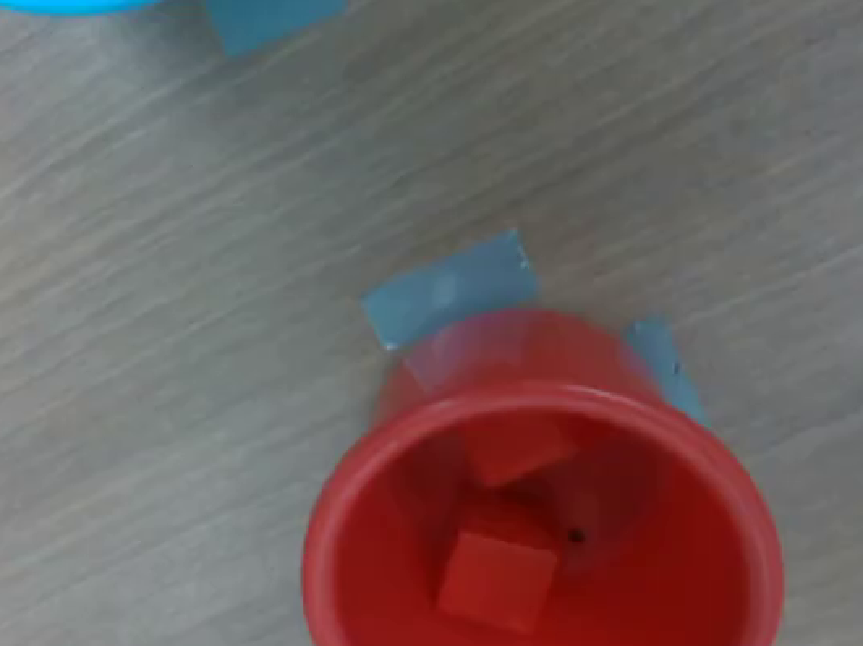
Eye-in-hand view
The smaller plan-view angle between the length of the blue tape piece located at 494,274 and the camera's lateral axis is 23°.
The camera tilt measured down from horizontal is 71°.
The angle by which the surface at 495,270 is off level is 1°.
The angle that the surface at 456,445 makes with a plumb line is 84°.
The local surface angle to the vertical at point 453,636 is 4°.
